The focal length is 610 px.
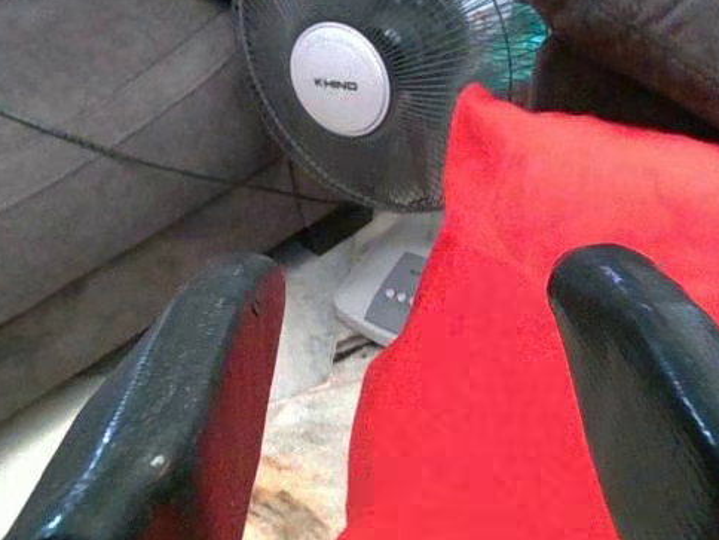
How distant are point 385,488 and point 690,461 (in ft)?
1.127

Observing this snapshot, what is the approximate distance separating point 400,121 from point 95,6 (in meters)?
0.388

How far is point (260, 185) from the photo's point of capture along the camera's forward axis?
75.3cm

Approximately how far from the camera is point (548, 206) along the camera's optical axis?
12.22 inches

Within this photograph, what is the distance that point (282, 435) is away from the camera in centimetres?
75.9

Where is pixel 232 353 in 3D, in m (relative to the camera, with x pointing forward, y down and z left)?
(0.070, 0.009, 0.015)

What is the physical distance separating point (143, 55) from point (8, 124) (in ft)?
0.482

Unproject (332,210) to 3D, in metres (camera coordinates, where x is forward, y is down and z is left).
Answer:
(0.901, -0.091, 0.041)

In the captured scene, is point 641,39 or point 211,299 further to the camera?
point 641,39

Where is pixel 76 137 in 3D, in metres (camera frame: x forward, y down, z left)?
(0.596, -0.131, 0.280)

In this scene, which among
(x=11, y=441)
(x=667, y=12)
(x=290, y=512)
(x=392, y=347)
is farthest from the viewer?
(x=11, y=441)

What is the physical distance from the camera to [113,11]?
2.134ft

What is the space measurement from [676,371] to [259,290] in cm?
5.4

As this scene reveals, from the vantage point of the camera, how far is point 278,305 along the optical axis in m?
0.102

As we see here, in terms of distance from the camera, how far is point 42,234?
1.990ft

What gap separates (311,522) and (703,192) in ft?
1.823

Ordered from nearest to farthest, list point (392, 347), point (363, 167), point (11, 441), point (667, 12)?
point (667, 12), point (392, 347), point (363, 167), point (11, 441)

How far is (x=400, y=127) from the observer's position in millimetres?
529

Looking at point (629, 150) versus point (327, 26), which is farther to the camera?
point (327, 26)

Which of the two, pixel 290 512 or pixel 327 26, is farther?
pixel 290 512

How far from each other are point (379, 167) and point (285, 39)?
14.4cm

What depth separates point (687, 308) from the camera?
7.5 centimetres

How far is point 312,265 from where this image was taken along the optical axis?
0.963 meters
